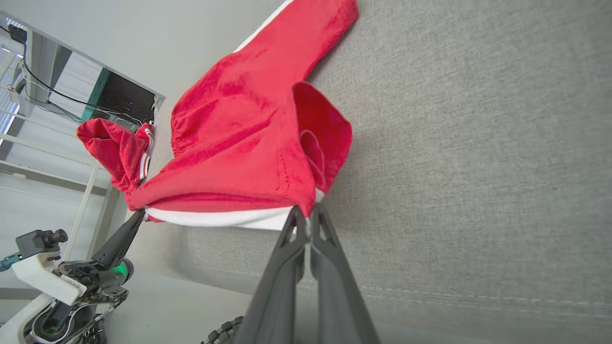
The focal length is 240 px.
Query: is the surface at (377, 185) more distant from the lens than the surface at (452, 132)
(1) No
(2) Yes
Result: 2
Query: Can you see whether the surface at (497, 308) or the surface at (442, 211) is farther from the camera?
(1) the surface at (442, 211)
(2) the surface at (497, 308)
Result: 1
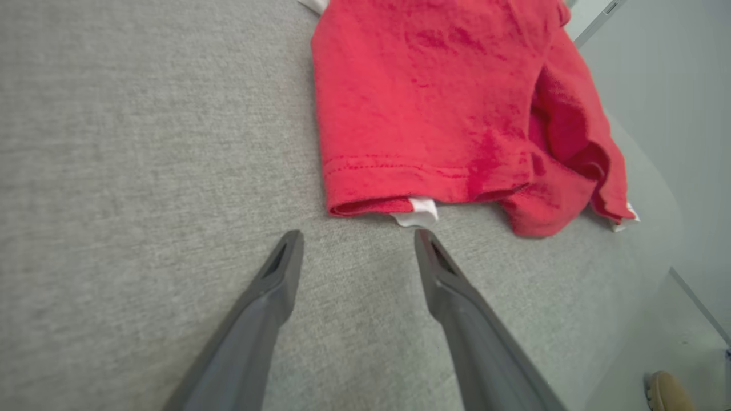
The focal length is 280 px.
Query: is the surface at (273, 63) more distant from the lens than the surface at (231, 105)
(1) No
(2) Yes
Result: 2
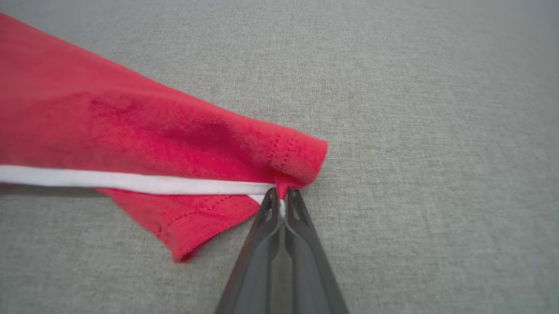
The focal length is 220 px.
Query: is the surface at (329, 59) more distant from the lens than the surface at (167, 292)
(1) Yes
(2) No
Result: 1
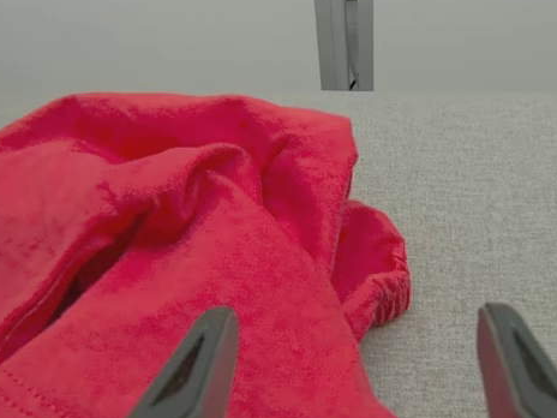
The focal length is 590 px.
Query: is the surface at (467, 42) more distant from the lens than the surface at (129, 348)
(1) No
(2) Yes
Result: 2
